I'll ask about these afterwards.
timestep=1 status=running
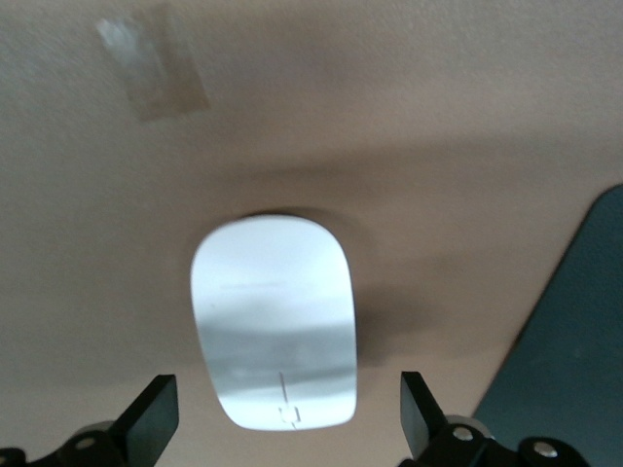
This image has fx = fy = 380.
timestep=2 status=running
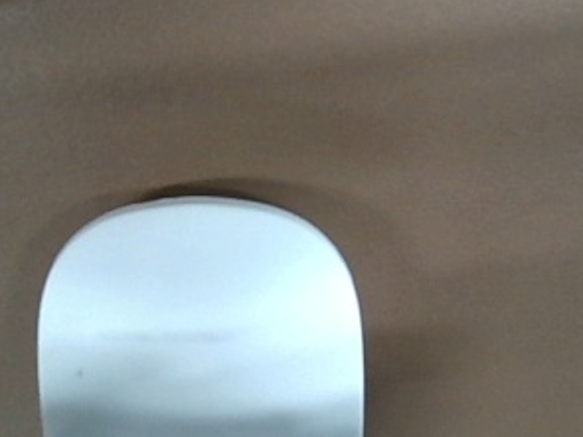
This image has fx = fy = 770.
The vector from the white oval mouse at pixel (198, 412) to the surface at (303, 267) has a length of 3.3 cm.
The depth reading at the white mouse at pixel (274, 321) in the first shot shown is 14.0 cm.
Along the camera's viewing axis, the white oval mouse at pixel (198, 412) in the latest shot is 13.9 cm out.
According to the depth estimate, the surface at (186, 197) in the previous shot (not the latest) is 13.5 cm from the camera.
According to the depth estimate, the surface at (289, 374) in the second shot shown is 13.8 cm from the camera.
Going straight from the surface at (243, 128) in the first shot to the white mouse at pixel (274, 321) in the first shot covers 6.9 cm.
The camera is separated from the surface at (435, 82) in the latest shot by 12.9 cm.
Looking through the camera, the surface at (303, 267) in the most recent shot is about 13.3 cm away.
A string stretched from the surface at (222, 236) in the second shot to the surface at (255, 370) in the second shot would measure 2.6 cm.
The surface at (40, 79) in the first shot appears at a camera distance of 11.5 cm.
